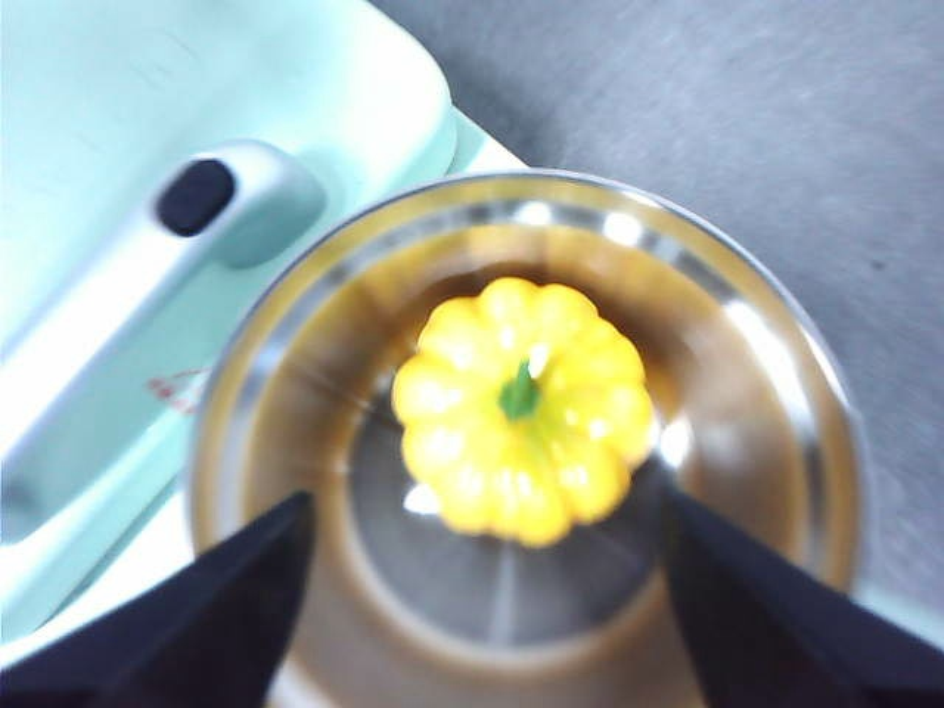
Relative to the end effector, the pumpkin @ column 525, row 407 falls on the right.
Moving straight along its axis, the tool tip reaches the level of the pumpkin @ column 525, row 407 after 6.1 cm.
